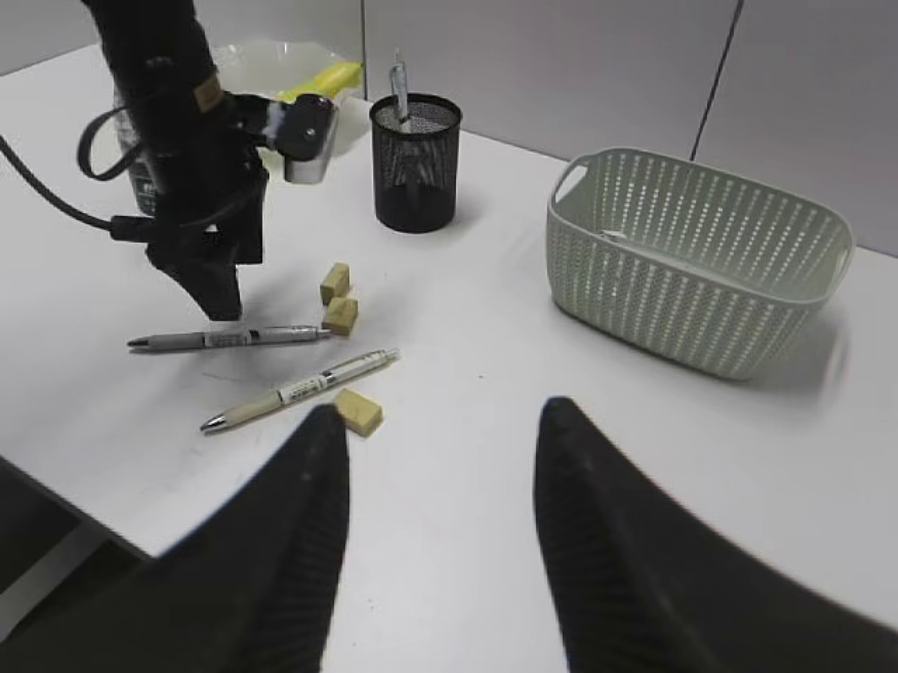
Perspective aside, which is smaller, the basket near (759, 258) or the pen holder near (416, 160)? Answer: pen holder
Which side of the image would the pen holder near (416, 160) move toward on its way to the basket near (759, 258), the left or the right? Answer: right
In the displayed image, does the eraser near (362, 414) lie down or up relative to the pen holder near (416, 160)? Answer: down
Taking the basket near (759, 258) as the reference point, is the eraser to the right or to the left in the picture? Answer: left
